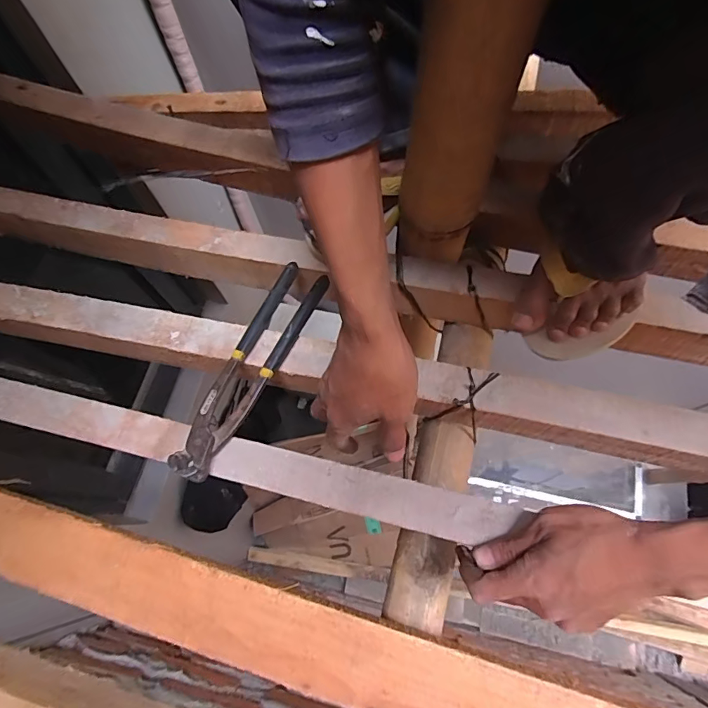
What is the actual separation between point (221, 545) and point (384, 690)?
192.9 centimetres

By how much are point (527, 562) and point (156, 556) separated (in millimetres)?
281

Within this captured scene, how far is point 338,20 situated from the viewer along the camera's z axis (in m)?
0.20

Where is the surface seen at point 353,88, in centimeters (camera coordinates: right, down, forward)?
(0.0, -13.1, 21.9)

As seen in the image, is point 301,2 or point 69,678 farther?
point 69,678

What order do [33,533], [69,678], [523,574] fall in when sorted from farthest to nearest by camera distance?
[33,533]
[69,678]
[523,574]

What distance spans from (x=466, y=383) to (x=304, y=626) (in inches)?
9.10

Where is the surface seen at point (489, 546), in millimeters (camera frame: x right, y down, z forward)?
(98, 140, 323)

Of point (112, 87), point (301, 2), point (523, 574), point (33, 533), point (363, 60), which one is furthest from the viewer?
point (112, 87)

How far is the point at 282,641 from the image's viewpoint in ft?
1.08

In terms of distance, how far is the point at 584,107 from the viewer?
520 mm

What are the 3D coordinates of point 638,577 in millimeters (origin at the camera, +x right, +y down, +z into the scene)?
(178, 140, 277)

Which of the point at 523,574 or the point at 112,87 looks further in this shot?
the point at 112,87

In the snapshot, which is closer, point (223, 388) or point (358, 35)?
point (358, 35)

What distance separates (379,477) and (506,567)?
0.11 metres

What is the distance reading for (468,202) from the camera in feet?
1.22

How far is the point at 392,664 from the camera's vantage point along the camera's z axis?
12.60 inches

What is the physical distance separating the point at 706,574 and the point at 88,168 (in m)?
1.00

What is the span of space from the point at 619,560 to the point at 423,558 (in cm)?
15.8

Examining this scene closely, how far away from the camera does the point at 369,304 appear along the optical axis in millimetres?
271

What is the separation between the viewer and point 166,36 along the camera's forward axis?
0.81 metres

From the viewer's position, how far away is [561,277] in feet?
1.25

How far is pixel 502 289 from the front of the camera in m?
0.42
